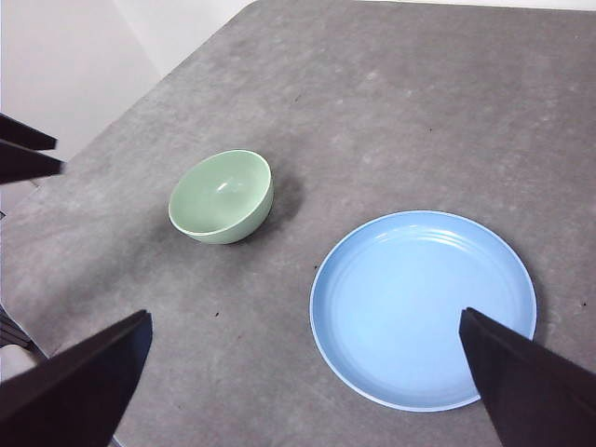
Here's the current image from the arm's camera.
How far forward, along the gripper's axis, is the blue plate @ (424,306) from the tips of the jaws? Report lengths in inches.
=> 9.7in
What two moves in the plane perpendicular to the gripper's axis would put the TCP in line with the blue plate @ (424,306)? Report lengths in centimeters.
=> 11.5cm right and 15.2cm down
